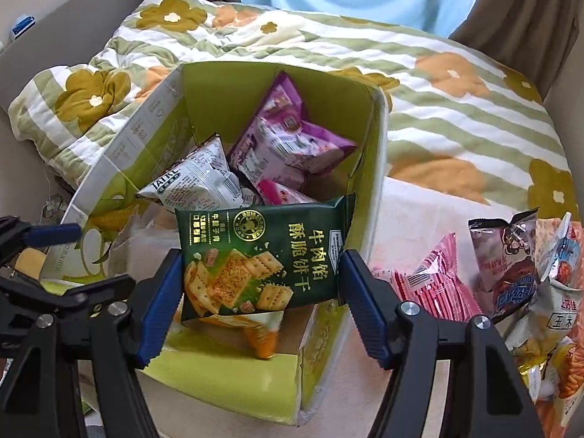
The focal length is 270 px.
**Question:** Could you tell me the width of the small green packet at x=254, y=259?
**Answer:** 45 mm.

**Question:** Estimate how far from the lens the small green packet at x=254, y=259 is.
**Answer:** 108 mm.

